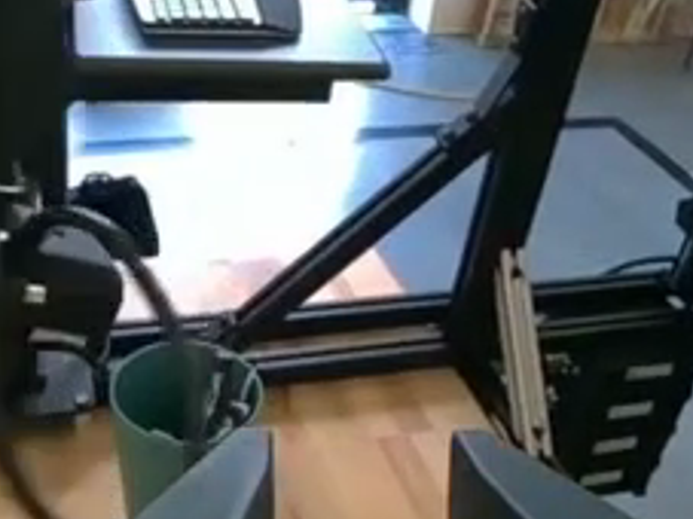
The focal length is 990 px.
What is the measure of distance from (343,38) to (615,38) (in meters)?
3.056

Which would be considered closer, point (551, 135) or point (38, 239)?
point (38, 239)

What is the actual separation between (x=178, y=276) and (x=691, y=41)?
12.219 ft

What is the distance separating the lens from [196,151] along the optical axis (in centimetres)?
280.8

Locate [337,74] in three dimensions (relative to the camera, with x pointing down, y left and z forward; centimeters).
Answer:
(-20.4, 1.3, 110.7)

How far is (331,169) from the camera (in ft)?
9.316

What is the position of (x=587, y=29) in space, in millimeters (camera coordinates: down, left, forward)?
(-146, -152, 650)

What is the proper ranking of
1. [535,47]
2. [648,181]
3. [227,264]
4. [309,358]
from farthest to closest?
[648,181] > [227,264] > [309,358] > [535,47]

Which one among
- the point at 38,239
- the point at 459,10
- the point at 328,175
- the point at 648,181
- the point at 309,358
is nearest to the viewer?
the point at 38,239

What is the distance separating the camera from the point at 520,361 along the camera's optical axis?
737 millimetres

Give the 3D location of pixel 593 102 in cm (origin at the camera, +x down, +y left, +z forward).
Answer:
(-53.7, -83.9, 349.6)

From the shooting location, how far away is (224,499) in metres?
0.083

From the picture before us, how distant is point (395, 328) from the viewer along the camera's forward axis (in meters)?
0.812

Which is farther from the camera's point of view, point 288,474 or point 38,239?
point 288,474

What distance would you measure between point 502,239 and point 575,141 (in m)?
2.580

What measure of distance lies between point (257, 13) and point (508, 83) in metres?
0.538

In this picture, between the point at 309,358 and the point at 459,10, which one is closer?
the point at 309,358

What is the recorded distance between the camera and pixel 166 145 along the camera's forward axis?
281.7 cm

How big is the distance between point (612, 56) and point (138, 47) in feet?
10.262

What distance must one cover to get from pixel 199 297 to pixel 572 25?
352mm

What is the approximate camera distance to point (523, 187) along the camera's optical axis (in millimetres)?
710

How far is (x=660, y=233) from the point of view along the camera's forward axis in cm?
280.5

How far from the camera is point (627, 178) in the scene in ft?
10.053
